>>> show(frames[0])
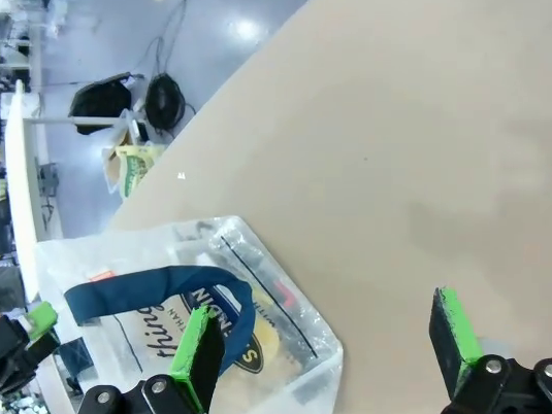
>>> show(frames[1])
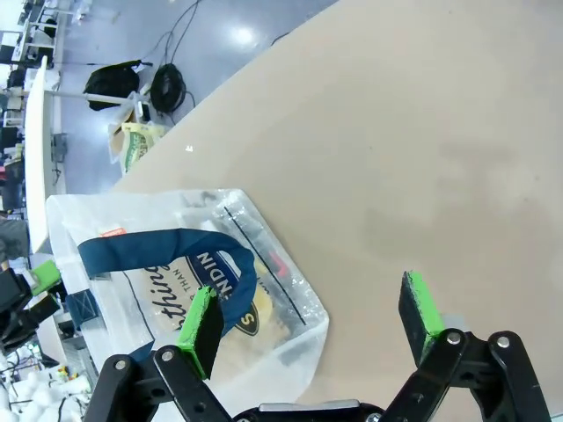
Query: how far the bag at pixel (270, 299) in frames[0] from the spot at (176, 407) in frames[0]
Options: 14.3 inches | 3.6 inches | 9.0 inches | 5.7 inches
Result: 14.3 inches
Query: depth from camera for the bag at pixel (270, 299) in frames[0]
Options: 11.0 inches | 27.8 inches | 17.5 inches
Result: 17.5 inches
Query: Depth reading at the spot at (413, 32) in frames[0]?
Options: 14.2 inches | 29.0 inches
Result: 14.2 inches
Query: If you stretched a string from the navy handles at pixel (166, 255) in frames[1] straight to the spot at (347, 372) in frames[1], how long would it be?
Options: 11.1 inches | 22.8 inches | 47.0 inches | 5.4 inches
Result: 11.1 inches
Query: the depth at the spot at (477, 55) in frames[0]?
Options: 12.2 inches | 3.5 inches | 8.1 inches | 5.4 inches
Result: 12.2 inches
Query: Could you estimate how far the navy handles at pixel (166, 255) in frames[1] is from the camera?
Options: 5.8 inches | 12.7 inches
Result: 12.7 inches
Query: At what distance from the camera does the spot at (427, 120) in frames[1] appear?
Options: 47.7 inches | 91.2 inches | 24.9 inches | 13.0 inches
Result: 13.0 inches
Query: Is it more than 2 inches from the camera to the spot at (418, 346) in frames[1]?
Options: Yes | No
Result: Yes
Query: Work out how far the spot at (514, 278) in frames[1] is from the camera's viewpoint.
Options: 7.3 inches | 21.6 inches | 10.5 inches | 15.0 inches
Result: 10.5 inches
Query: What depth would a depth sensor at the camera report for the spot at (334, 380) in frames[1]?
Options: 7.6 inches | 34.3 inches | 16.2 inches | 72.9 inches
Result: 16.2 inches
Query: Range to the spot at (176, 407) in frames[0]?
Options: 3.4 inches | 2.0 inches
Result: 3.4 inches
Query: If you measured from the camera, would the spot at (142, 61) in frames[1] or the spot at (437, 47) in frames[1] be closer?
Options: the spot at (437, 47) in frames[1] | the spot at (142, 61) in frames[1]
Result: the spot at (437, 47) in frames[1]
